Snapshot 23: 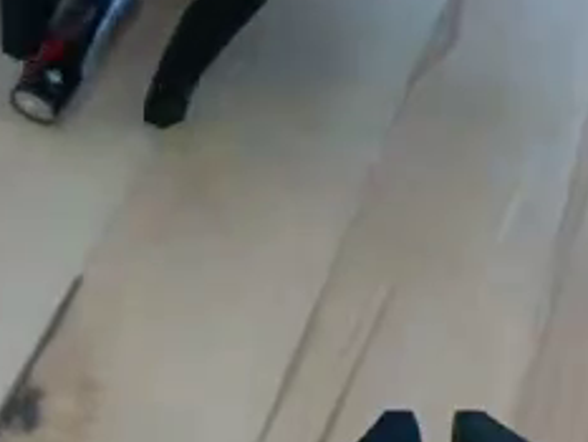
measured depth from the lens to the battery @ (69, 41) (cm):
18.1
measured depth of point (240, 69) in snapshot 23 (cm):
19.7
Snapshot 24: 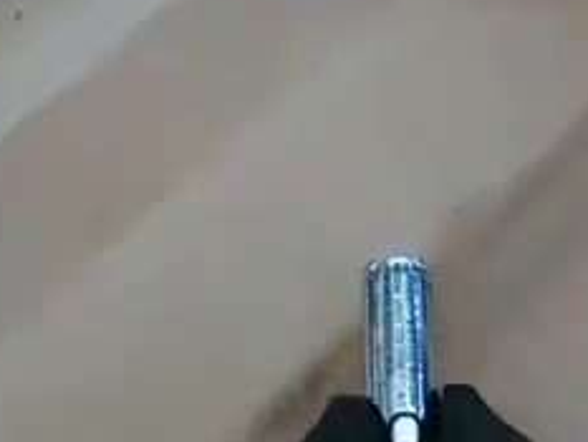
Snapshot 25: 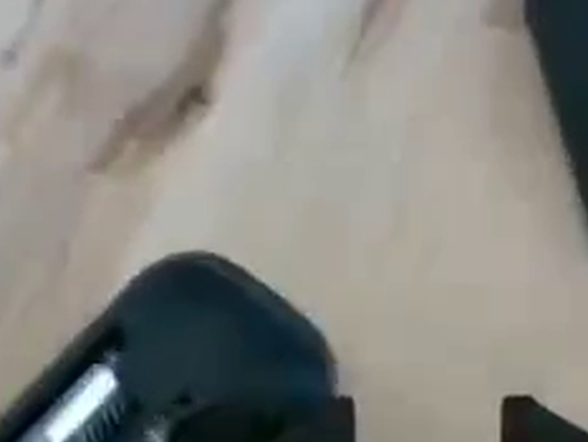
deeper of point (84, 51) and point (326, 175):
point (84, 51)
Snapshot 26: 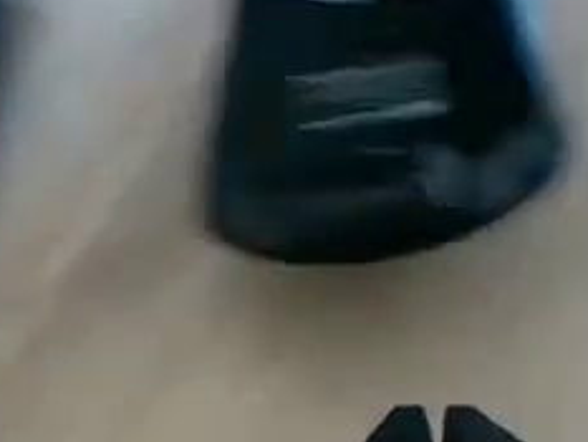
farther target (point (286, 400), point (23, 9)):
point (23, 9)
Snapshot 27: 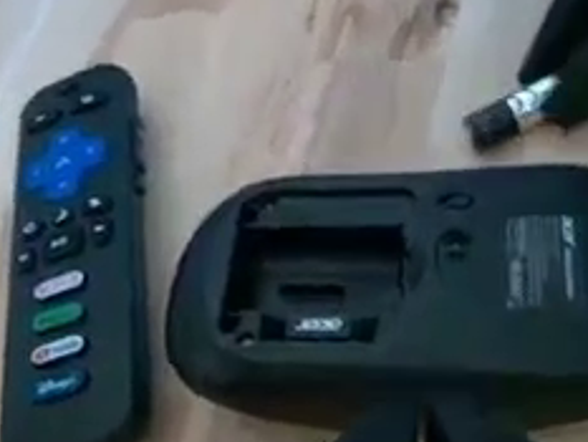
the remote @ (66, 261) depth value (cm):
23.3
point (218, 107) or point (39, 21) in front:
point (218, 107)
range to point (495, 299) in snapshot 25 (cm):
14.0
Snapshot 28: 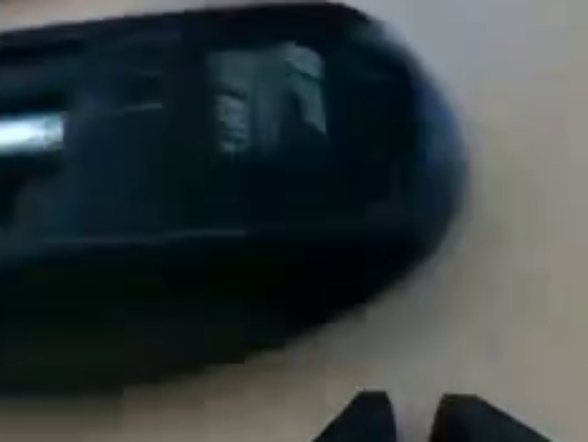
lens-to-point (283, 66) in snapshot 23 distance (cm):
20.0
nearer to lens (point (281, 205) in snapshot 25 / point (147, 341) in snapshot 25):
point (147, 341) in snapshot 25
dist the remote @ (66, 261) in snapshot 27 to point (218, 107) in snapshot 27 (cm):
7.6
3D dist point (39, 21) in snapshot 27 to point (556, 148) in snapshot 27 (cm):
23.0
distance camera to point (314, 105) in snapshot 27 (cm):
26.1
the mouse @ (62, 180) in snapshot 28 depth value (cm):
11.1
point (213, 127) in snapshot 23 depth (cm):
18.8
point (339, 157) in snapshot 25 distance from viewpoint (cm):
16.1
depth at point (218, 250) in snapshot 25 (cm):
15.5
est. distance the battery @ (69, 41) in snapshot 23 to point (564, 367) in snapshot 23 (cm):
12.9
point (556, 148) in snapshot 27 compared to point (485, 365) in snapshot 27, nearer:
point (485, 365) in snapshot 27
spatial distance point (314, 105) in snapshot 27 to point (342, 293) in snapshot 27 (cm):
9.3
